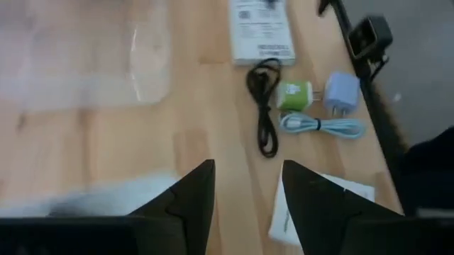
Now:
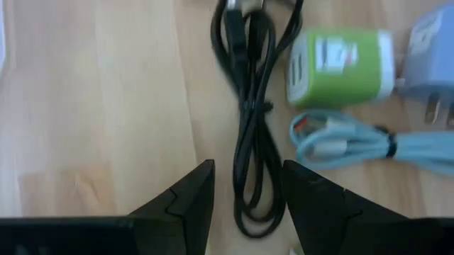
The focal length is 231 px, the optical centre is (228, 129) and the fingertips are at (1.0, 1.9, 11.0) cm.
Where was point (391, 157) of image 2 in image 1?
[319, 128]
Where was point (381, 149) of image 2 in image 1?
[315, 125]
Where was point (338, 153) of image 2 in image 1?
[297, 126]
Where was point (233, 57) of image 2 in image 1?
[255, 89]
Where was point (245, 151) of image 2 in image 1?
[261, 124]
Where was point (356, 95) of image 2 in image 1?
[300, 102]
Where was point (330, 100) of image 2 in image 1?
[291, 105]
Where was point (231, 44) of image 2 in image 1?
[254, 85]
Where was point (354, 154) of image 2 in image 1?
[304, 127]
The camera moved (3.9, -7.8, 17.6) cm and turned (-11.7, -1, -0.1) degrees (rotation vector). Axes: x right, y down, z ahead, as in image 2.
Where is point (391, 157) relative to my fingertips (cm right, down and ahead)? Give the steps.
Same point in image 1: (319, 128)
Lens distortion: small
With the camera's turn undone = (319, 128) rotated by (11.7, 1, 0.1) degrees = (326, 80)
Disparity in y = 80 − 157 = -77 px
Pixels from centre = 80 − 129 = -49 px
Depth = (focal length × move down − pixels from centre × move ahead) ÷ disparity = (231 × (-7.8) − (-49) × 17.6) ÷ (-77) = (-1801.8 − (-862.4)) ÷ (-77) = -939.4 ÷ (-77) = 12.2 cm
Right of the camera = (x − centre x) × depth ÷ focal length = (391 − 228) × 12.2 ÷ 231 = 8.6 cm
Down from the camera = (y − centre y) × depth ÷ focal length = (157 − 129) × 12.2 ÷ 231 = 1.5 cm
From the fingertips = (right, down, depth) − fingertips = (8.6, 1.5, 12.2) − (1.0, 1.9, 11.0) = (7.6, -0.4, 1.2) cm
Between the fingers? no
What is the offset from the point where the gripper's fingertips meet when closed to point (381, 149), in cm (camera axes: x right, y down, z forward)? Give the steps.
Same point in image 1: (315, 125)
Lens distortion: small
With the camera's turn undone = (315, 125) rotated by (11.7, 1, 0.1) degrees = (322, 77)
Disparity in y = 77 − 149 = -72 px
Pixels from centre = 77 − 129 = -52 px
Depth = (focal length × move down − pixels from centre × move ahead) ÷ disparity = (231 × (-7.8) − (-52) × 17.6) ÷ (-72) = (-1801.8 − (-915.2)) ÷ (-72) = -886.6 ÷ (-72) = 12.3 cm
Right of the camera = (x − centre x) × depth ÷ focal length = (381 − 228) × 12.3 ÷ 231 = 8.1 cm
Down from the camera = (y − centre y) × depth ÷ focal length = (149 − 129) × 12.3 ÷ 231 = 1.1 cm
From the fingertips = (right, down, depth) − fingertips = (8.1, 1.1, 12.3) − (1.0, 1.9, 11.0) = (7.1, -0.8, 1.3) cm
Between the fingers? no
